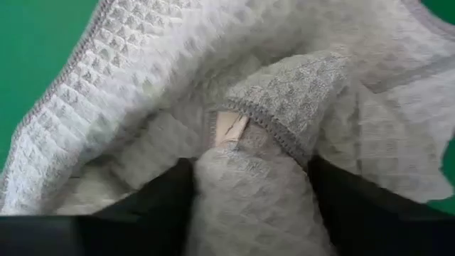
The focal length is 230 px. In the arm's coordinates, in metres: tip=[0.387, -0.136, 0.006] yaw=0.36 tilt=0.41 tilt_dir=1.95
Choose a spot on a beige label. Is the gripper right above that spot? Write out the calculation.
Beige label: pixel (229, 128)
Spot straight below the gripper: (250, 170)
Gap right in the picture ≈ -0.010 m
Gap up in the picture ≈ 0.019 m
Picture right, in the arm's axes = (cos(yaw), sin(yaw)) = (cos(0.36), sin(0.36)) = (0.936, 0.352)
Picture up, in the arm's axes = (-sin(yaw), cos(yaw)) = (-0.352, 0.936)
Move = gap right × picture right + gap up × picture up = -0.010 × (0.936, 0.352) + 0.019 × (-0.352, 0.936) = (-0.016, 0.014) m
New position = tip + move = (0.387, -0.136) + (-0.016, 0.014) = (0.371, -0.122) m
Distance to move = √((-0.016)² + 0.014²) = 0.021 m
Lined up (within 0.02 m)? 0.021 ≥ 0.02, so no
